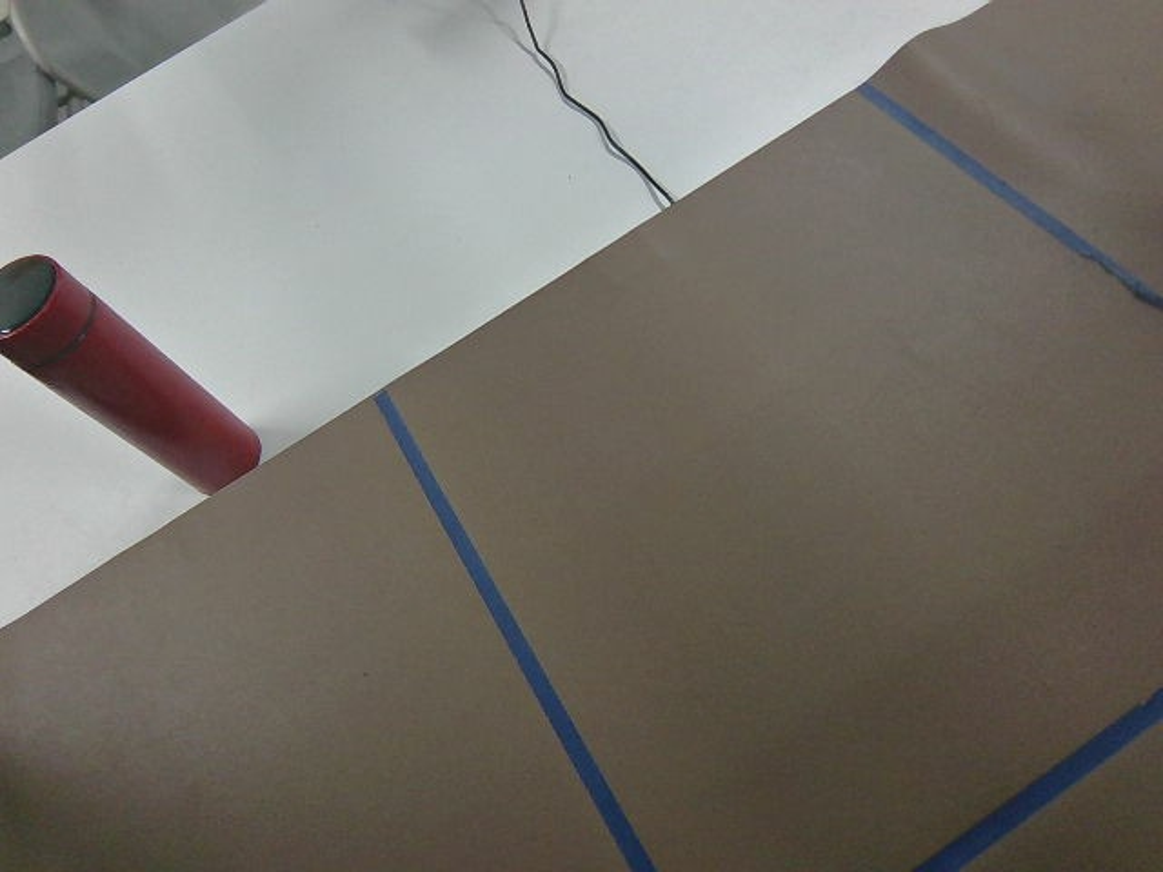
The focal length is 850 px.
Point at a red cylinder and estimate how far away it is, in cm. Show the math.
Pixel: (62, 335)
Opposite edges: (90, 413), (149, 342)
Size in the image = √((149 − 90)² + (413 − 342)²) = 92 px
True size ≈ 6.3 cm
Depth = focal length × true size ÷ size in the image = 850 × 6.3 ÷ 92 = 58.2 cm
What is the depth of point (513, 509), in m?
0.50
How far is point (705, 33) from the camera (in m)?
0.82
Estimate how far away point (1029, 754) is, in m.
0.39
